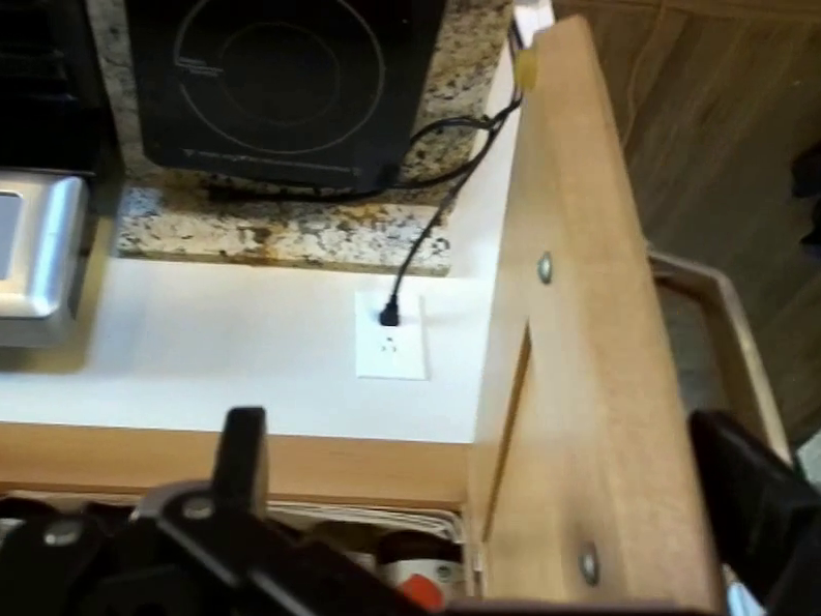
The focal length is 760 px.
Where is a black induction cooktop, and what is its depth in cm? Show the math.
Pixel: (281, 81)
Endpoints: (139, 94), (420, 94)
Size in pixels = 420 − 139 = 281 px
Real size ≈ 28.9 cm
Distance from the camera = focal length × real size ÷ size in pixels = 760 × 28.9 ÷ 281 = 78.2 cm
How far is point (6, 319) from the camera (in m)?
0.743
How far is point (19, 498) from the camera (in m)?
0.483
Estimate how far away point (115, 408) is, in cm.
84.7
